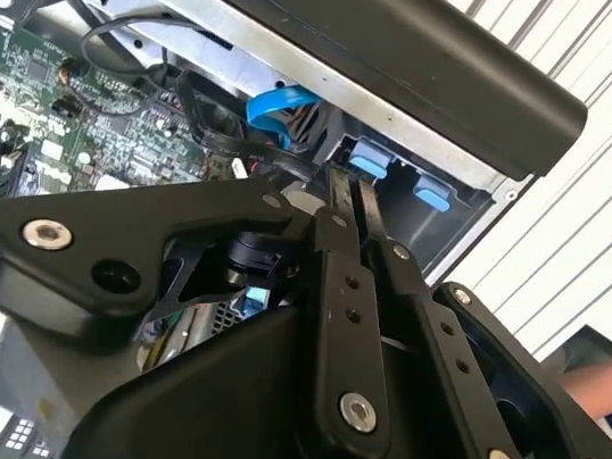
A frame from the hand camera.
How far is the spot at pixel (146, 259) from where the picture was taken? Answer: 7.8 cm
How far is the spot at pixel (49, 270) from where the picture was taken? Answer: 6.7 cm
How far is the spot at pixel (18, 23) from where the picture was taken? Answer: 16.7 cm
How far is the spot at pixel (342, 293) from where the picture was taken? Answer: 9.0 cm
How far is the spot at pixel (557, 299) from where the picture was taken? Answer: 42.4 cm
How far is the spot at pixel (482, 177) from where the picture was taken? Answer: 17.5 cm
